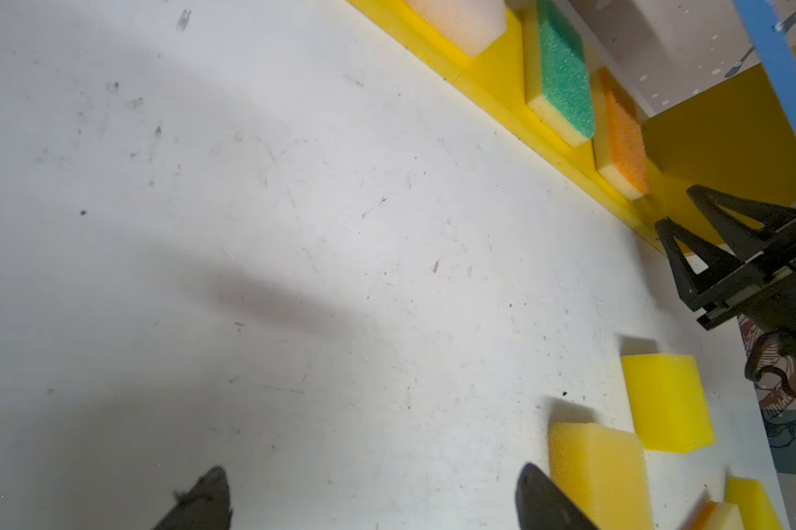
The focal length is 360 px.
Which 3D move takes the orange-topped sponge at pixel (619, 150) to the green-topped sponge at pixel (558, 96), stated as camera left/right, up/down and forward/back distances? Use cm. Use signs: + is right and up and forward. Return JSON.
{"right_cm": -8.4, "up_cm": 2.3, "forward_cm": -5.3}
Estimate from the photo: is the yellow sponge at pixel (662, 378) more than 20 cm from the gripper's fingertips in a straight line? Return JSON.
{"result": true}
